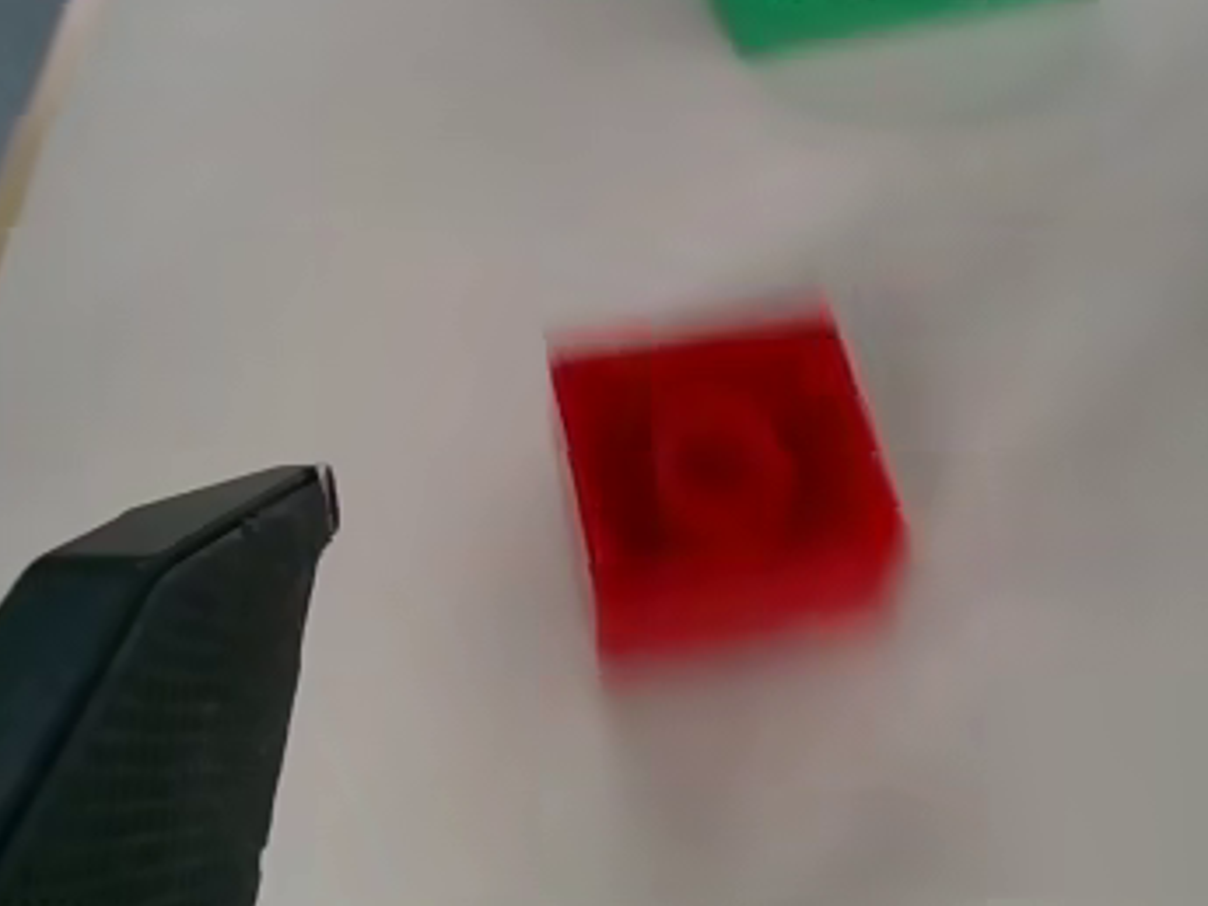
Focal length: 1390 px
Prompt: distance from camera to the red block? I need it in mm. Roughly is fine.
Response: 147

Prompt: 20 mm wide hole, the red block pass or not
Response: No

